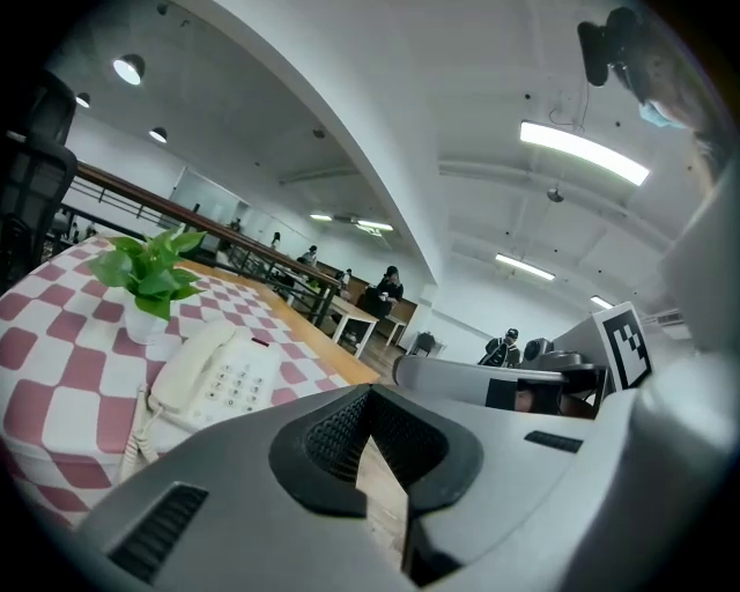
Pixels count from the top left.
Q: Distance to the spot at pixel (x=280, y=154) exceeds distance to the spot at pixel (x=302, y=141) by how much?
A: approximately 1.9 ft
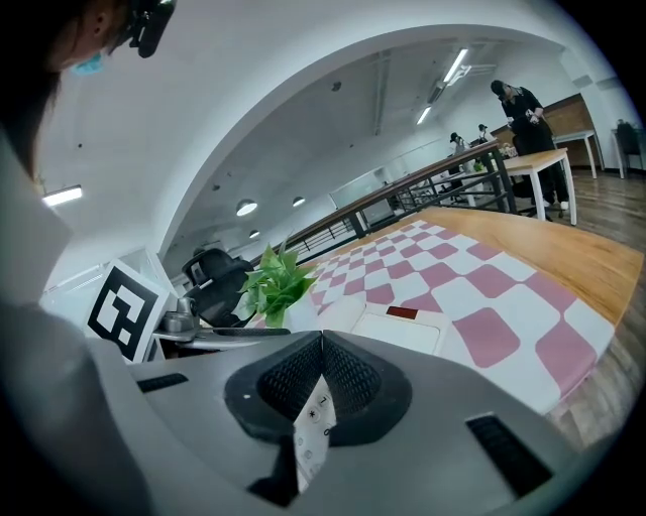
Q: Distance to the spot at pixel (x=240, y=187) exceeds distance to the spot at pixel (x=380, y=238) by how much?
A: approximately 10.4 ft
